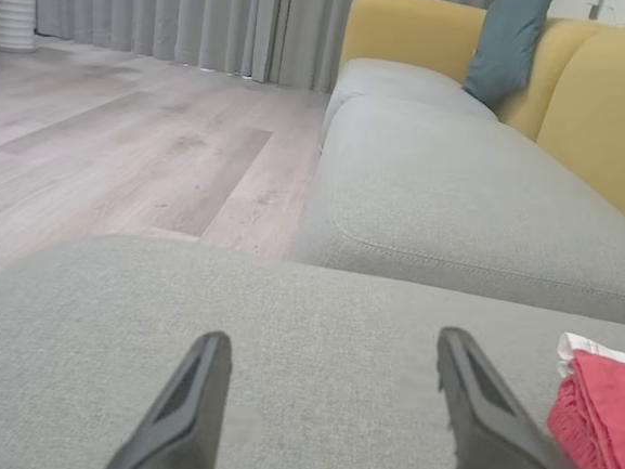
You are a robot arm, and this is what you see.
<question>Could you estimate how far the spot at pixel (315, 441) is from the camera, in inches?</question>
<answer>10.5</answer>
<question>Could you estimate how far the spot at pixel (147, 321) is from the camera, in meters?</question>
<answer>0.352</answer>
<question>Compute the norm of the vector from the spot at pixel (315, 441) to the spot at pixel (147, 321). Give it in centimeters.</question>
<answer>14.9</answer>
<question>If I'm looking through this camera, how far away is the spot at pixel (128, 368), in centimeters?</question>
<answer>30.4</answer>
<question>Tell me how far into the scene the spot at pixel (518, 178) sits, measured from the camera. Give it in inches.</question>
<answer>35.7</answer>
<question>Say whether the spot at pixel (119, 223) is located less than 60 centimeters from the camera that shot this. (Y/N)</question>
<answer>N</answer>
